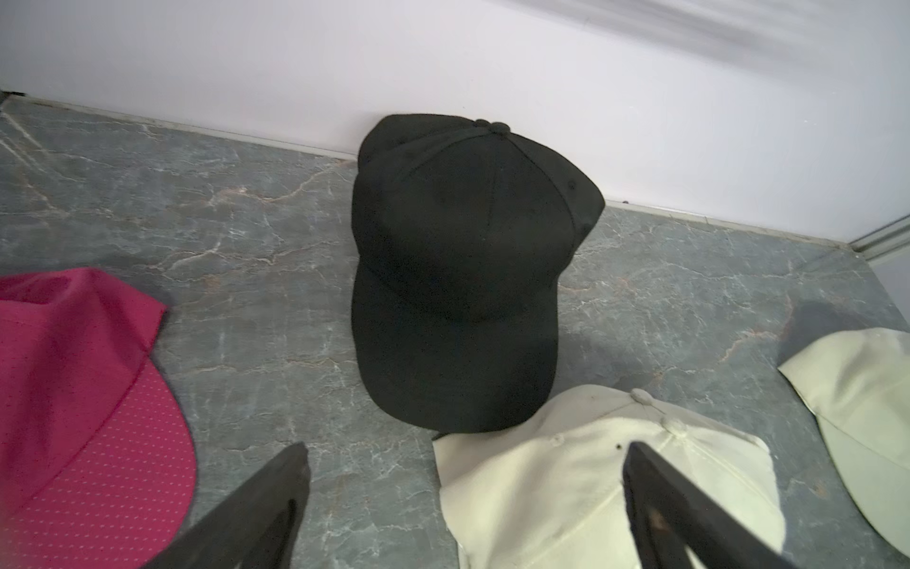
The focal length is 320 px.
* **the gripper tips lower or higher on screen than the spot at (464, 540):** higher
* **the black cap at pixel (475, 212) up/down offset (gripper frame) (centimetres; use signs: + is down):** -2.8
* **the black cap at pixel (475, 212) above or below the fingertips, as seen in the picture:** above
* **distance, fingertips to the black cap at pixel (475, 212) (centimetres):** 15.6
